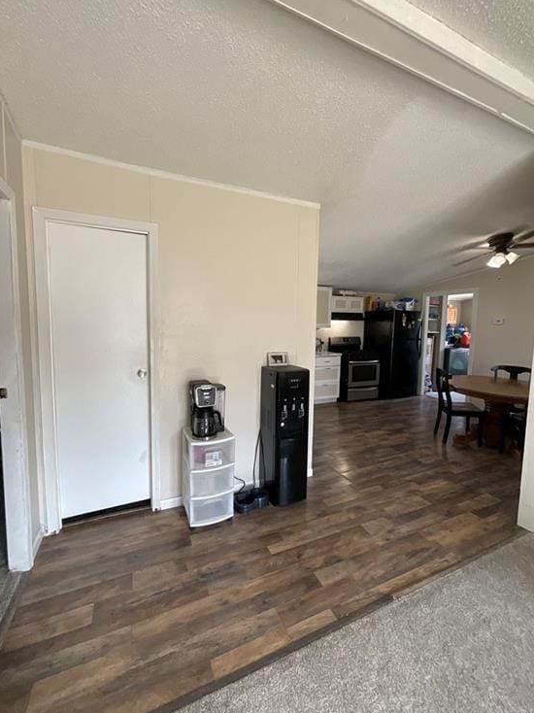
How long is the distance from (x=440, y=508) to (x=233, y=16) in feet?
10.5

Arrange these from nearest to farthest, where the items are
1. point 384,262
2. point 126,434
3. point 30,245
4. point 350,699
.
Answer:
point 350,699 → point 30,245 → point 126,434 → point 384,262

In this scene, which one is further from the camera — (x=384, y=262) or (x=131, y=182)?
(x=384, y=262)

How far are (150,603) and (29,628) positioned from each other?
525 millimetres

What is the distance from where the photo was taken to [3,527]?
2.19 m

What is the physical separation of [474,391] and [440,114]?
2754 millimetres

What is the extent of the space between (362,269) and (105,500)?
4.33 m

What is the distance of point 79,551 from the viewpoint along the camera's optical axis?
1984 millimetres

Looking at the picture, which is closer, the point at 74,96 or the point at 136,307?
the point at 74,96

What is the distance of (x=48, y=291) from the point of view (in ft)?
6.58

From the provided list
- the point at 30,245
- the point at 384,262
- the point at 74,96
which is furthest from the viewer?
the point at 384,262

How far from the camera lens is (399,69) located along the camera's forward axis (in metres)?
1.59

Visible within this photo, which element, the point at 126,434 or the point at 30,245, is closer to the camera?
the point at 30,245

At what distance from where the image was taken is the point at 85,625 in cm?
151

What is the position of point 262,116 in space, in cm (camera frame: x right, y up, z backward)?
(-2, 137, -178)

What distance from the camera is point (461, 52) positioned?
147 centimetres

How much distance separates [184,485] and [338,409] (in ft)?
11.0

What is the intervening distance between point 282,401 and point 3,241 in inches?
75.3

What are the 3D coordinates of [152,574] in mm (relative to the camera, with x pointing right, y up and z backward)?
(-645, -1232, -1808)

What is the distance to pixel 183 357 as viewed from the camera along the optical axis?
2379 millimetres

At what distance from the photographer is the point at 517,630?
1.50 m

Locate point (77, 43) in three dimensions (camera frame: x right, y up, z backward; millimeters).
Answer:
(-803, 1326, -1326)

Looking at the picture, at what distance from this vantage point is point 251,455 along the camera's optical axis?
269 cm
